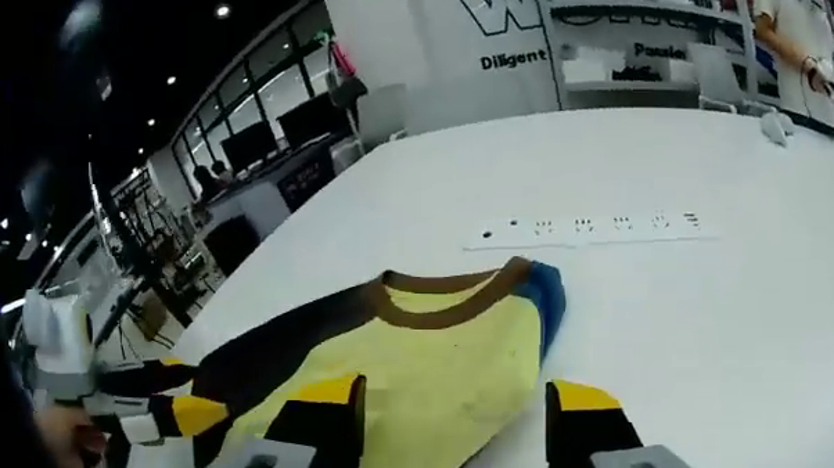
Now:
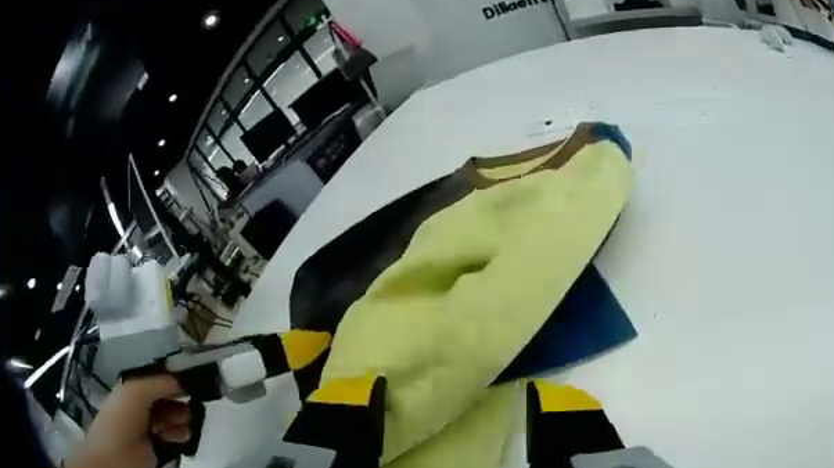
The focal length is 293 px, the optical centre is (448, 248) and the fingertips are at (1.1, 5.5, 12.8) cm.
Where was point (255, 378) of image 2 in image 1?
[151, 439]
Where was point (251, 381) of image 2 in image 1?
[148, 440]
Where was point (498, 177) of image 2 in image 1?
[405, 309]
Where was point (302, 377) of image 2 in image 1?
[200, 442]
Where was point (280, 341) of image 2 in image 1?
[172, 412]
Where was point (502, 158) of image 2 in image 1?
[420, 280]
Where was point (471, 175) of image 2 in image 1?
[378, 297]
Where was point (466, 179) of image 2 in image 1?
[372, 300]
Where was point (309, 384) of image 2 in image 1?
[208, 451]
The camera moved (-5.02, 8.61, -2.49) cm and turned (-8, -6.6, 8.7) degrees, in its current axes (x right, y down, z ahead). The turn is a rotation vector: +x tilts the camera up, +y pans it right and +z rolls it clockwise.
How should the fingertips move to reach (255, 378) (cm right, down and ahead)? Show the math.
Same point in image 1: (151, 439)
Lens distortion: too large to triangulate
Depth ≈ 14.8 cm
Right of the camera ≈ -12.7 cm
Down from the camera ≈ 8.5 cm
From the fingertips = (right, down, depth) - fingertips = (-12.7, 8.5, 14.8) - (1.1, 5.5, 12.8) = (-13.8, 3.0, 2.0) cm
Would closing now pinch that exact spot? no
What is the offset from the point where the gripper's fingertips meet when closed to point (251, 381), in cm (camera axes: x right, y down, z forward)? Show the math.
Same point in image 1: (148, 440)
Lens distortion: too large to triangulate
Depth ≈ 14.5 cm
Right of the camera ≈ -12.9 cm
Down from the camera ≈ 8.7 cm
From the fingertips = (right, down, depth) - fingertips = (-12.9, 8.7, 14.5) - (1.1, 5.5, 12.8) = (-14.0, 3.2, 1.7) cm
Would closing now pinch that exact spot? no
